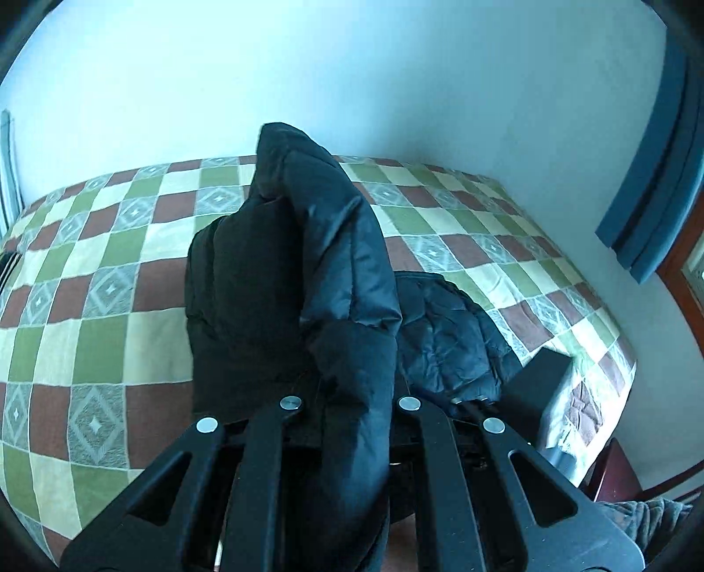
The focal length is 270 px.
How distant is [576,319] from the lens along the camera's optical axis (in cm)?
48.7

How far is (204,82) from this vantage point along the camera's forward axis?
1.569ft

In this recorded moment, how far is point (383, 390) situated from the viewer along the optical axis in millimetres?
78

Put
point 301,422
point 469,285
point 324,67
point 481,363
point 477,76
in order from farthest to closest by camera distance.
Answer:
point 477,76
point 324,67
point 469,285
point 481,363
point 301,422

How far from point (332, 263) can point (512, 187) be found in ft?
3.730

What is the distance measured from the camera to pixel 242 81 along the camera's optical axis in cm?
51.8

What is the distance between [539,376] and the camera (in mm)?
115

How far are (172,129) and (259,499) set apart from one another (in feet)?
2.702

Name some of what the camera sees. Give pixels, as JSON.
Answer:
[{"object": "bed", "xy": [89, 308]}]

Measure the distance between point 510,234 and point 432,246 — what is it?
33.1 cm

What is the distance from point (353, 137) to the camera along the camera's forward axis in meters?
0.745

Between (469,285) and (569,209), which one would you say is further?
(569,209)

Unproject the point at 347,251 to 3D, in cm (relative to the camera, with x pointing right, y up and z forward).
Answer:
(-0.2, 1.5, 11.9)

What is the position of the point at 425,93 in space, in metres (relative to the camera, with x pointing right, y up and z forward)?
(0.237, 0.622, 0.691)

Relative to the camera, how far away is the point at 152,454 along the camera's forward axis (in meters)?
0.187

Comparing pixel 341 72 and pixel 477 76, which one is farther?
pixel 477 76

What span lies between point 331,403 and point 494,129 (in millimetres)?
1179

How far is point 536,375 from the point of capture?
116mm
